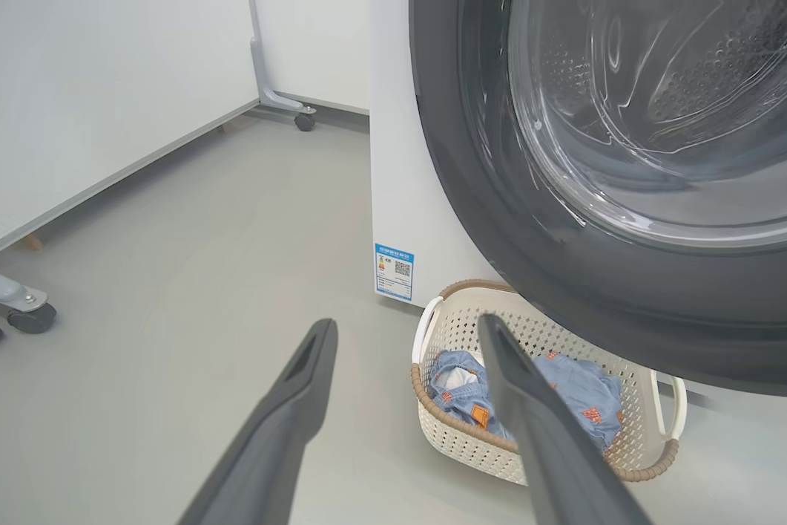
Prompt: In three-dimensional space, how far apart are the caster at column 32, row 321 and the basket at column 641, row 451, in centimetres?
Response: 84.7 cm

Prompt: In three-dimensional space, how far apart are the washing machine at column 622, row 142 and the small blue label sticker at column 394, row 261, in centimetres?
Response: 33.1 cm

Prompt: Does the small blue label sticker at column 394, row 261 measure less than 4 cm from side to side? Answer yes or no.
Response: no

Prompt: Between the small blue label sticker at column 394, row 261 and the basket at column 641, row 451, which is nearer the lens?
Response: the basket

Prompt: What's the distance to the caster at column 32, row 321 from the camera position, in centimetres?
Response: 54.5 cm

